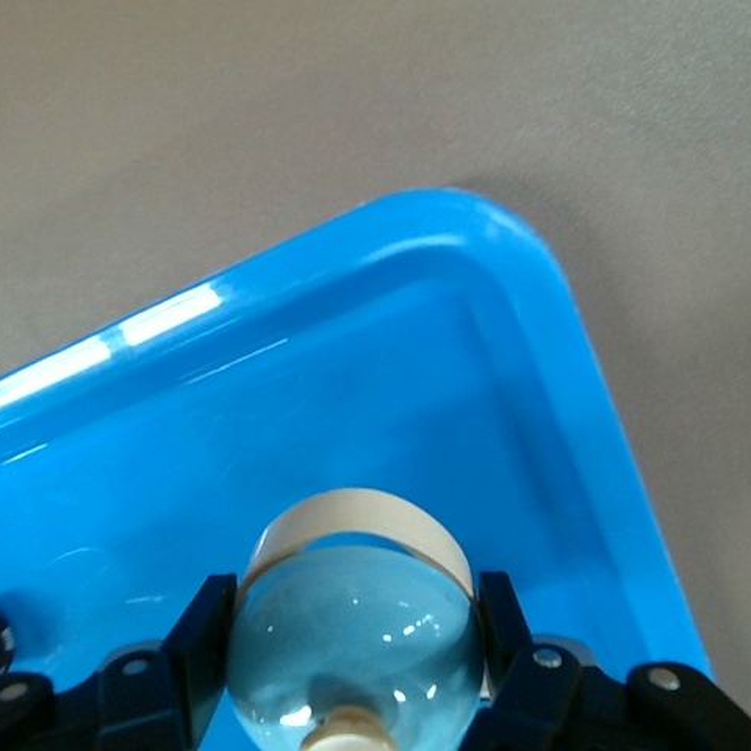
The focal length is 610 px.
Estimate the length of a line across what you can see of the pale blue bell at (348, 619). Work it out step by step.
Actual span ≈ 5.2 cm
Edge pixels: (233, 619), (479, 619)
Span in the image = 479 − 233 = 246 px
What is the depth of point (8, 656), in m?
0.220
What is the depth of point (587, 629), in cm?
19.9
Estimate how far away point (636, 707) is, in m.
0.101
